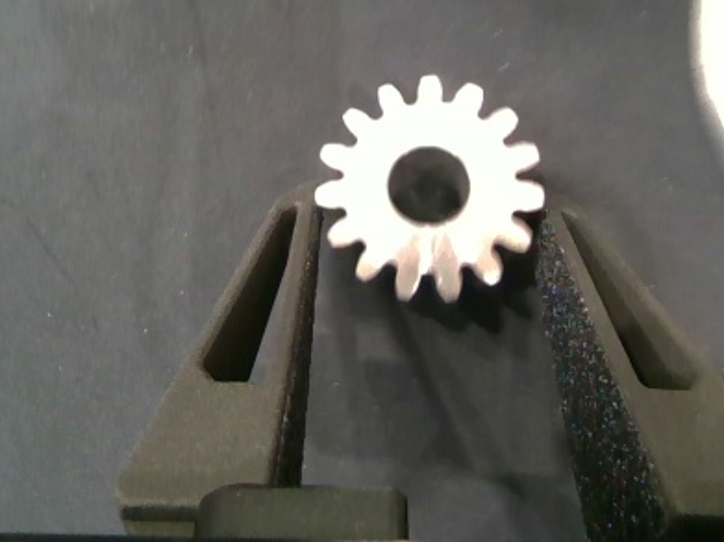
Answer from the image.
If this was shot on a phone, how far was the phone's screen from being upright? Approx. 84°
